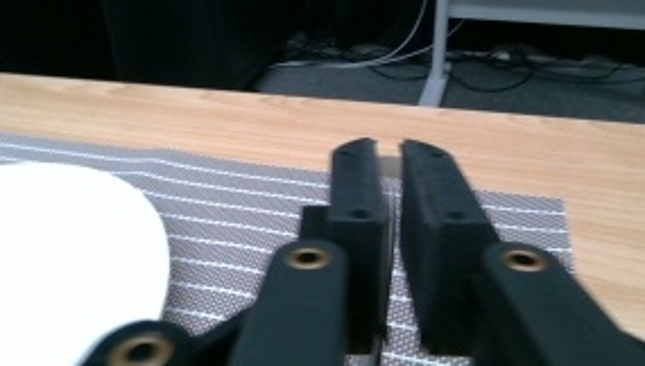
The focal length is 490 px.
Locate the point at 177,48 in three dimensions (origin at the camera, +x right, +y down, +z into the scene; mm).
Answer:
(-419, -392, 1424)

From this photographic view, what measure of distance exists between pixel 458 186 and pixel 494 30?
1.92m

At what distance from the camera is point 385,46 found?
6.161 ft

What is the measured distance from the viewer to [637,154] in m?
0.26

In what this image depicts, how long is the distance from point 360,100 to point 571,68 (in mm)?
773

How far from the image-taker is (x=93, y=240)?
227 mm

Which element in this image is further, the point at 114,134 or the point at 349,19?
the point at 349,19

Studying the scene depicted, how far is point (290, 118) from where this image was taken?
0.32 meters

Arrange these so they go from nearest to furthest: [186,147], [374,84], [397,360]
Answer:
[397,360]
[186,147]
[374,84]

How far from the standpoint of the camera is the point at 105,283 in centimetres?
20.5

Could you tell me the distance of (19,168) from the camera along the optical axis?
260mm

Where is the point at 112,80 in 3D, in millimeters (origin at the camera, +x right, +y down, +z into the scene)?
(-575, -284, 1356)

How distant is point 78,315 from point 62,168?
92mm

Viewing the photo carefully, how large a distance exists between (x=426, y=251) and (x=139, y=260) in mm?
157

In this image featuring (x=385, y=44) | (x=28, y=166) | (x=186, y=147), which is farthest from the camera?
(x=385, y=44)

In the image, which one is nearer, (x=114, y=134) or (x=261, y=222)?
(x=261, y=222)

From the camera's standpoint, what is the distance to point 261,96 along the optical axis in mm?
346

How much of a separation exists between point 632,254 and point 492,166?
0.08 m

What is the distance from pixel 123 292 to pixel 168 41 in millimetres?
1350

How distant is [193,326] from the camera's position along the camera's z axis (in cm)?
19.5

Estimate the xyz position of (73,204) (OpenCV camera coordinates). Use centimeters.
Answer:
(-11.9, 1.0, 24.3)

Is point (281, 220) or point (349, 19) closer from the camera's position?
point (281, 220)

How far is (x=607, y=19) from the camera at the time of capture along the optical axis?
1376 mm
